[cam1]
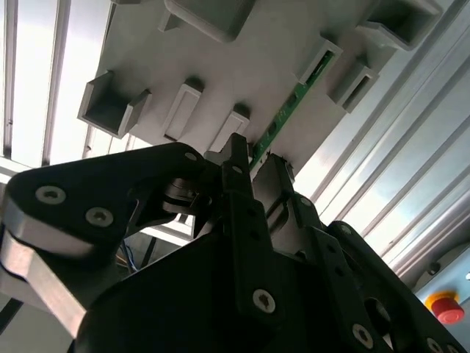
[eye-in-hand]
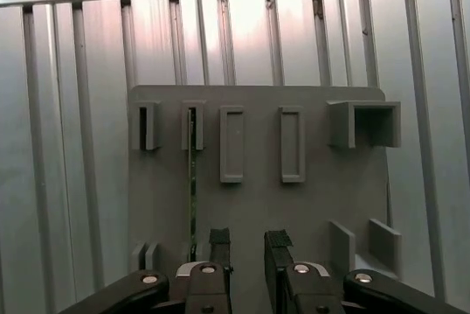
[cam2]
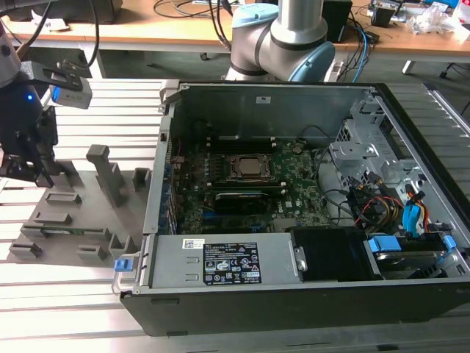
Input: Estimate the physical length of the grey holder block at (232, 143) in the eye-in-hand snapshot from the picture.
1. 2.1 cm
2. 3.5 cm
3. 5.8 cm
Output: 3
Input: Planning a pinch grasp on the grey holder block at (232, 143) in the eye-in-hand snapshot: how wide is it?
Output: 1.8 cm
